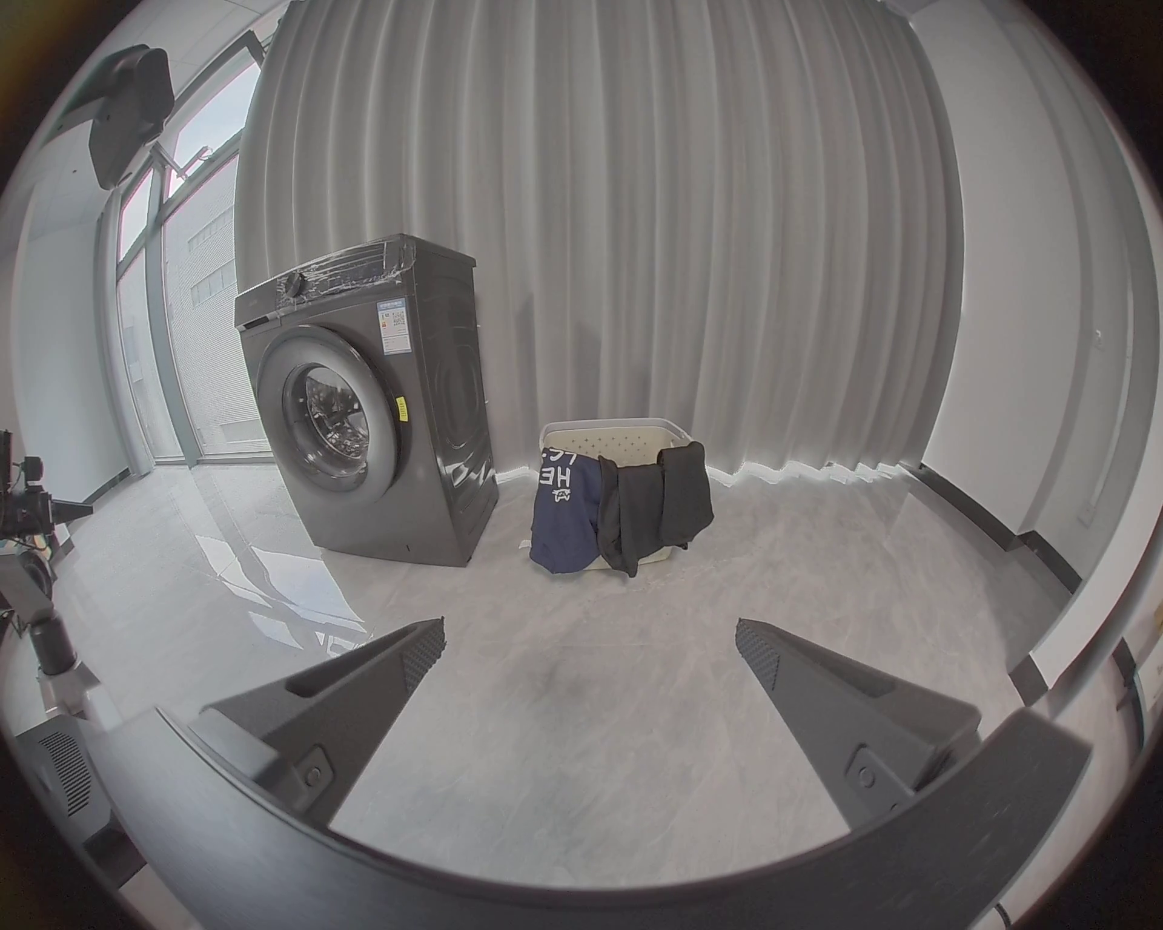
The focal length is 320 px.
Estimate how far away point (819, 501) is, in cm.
111.3
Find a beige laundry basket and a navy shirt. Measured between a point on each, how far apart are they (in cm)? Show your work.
Beige laundry basket: pixel (616, 438), depth ≈ 93.8 cm
Navy shirt: pixel (566, 509), depth ≈ 66.9 cm
Offset across the image ≈ 22.2 cm
Depth offset = 93.8 - 66.9 = 26.9 cm
Distance = √(offset across the image² + depth offset²) = √(22.2² + 26.9²) = 34.9 cm
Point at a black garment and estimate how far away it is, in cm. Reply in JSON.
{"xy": [654, 504], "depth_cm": 71.8}
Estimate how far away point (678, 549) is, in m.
0.926
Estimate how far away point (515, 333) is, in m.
1.117
